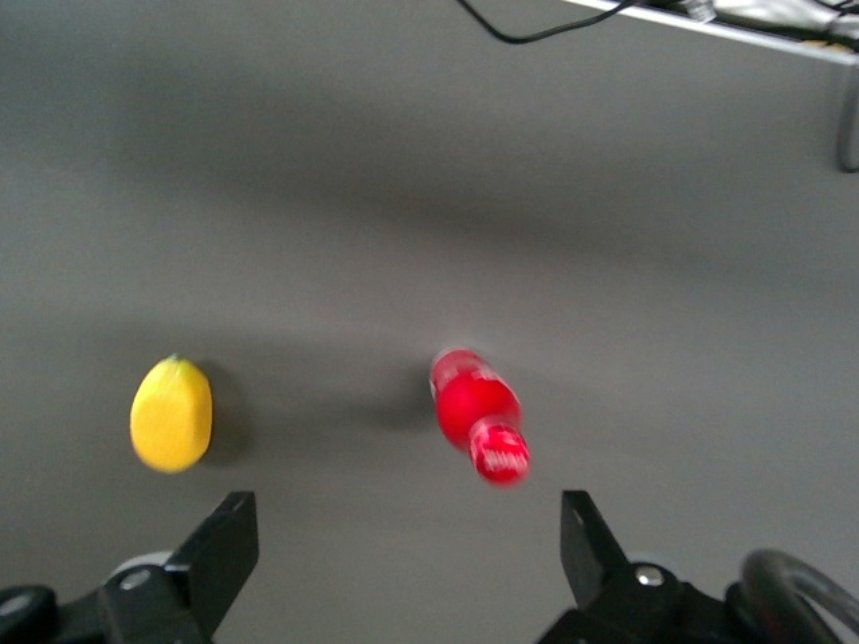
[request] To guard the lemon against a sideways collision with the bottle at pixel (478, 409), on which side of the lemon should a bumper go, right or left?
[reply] right
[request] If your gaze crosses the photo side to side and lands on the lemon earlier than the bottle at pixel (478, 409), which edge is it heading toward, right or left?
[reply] right
